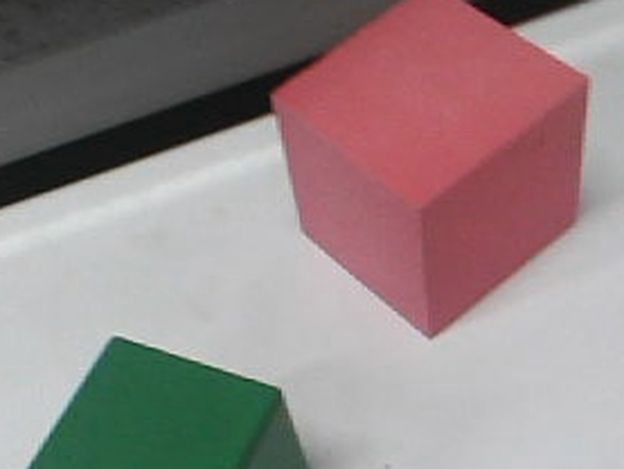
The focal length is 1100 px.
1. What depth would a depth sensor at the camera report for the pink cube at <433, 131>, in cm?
28.3 centimeters
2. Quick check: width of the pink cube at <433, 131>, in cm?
8.7 centimeters
